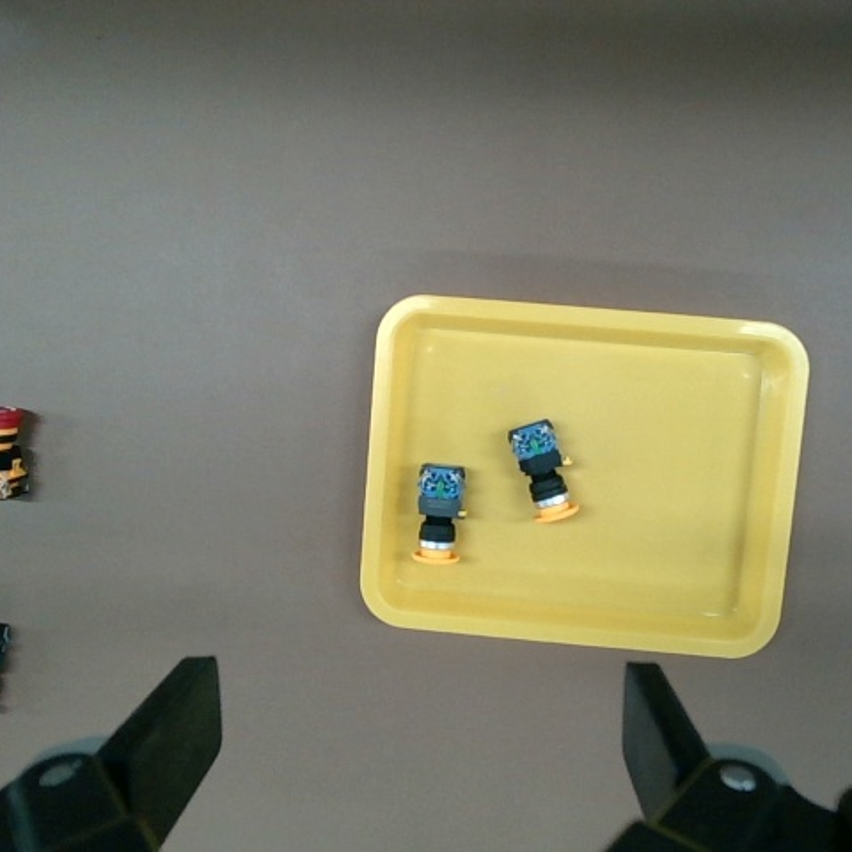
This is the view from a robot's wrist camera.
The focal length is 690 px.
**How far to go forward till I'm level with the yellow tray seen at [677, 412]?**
Something like 39.6 centimeters.

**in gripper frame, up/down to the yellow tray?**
That's 2.7 centimeters up, gripper frame.

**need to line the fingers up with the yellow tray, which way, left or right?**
Pretty sure it's right.

